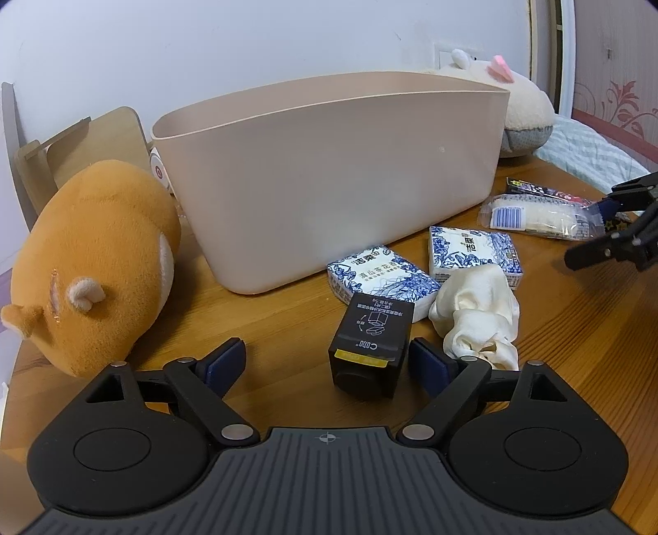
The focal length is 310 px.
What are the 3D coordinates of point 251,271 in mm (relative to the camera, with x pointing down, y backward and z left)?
(0, -184, 47)

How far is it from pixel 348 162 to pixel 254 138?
0.182ft

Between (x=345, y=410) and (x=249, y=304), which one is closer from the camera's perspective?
(x=345, y=410)

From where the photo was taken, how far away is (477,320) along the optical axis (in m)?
0.122

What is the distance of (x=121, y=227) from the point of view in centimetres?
14.1

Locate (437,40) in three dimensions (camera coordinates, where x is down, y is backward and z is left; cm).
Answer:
(-48.0, -47.6, -22.5)

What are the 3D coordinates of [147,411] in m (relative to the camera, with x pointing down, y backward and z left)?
(0.036, -0.062, 0.046)

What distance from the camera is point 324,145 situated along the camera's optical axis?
0.150 meters

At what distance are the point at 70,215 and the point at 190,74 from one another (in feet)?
1.196

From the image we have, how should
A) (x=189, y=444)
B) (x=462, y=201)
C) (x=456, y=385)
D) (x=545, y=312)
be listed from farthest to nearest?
(x=462, y=201)
(x=545, y=312)
(x=456, y=385)
(x=189, y=444)

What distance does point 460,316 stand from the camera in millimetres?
128

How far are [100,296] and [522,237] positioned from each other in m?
0.307

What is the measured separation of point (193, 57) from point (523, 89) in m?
0.469

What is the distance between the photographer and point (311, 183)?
0.530 ft

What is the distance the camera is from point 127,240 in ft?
0.460

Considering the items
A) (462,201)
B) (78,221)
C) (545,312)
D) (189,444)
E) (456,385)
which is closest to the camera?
(189,444)

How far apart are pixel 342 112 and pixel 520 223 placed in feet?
0.635

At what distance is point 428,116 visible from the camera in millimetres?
166

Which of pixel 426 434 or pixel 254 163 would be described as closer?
pixel 426 434

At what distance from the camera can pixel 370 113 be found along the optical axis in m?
0.148

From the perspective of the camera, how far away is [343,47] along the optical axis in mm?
432

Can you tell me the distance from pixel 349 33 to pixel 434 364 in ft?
1.791

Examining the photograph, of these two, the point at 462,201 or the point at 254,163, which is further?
the point at 462,201
